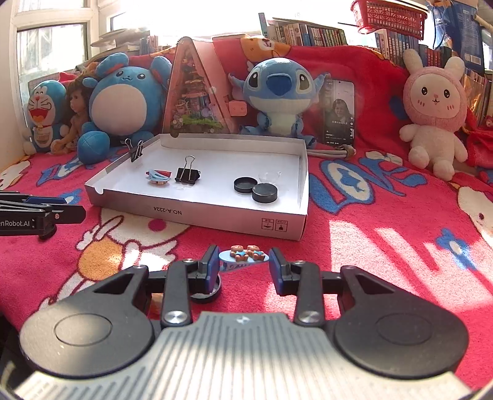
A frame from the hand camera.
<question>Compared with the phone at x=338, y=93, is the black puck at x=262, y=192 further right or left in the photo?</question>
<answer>left</answer>
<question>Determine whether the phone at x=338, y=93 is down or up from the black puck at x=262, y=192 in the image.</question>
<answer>up</answer>
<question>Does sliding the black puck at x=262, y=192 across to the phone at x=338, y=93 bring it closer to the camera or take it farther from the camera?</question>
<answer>farther</answer>
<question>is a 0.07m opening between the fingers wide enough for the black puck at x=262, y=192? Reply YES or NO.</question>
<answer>YES</answer>
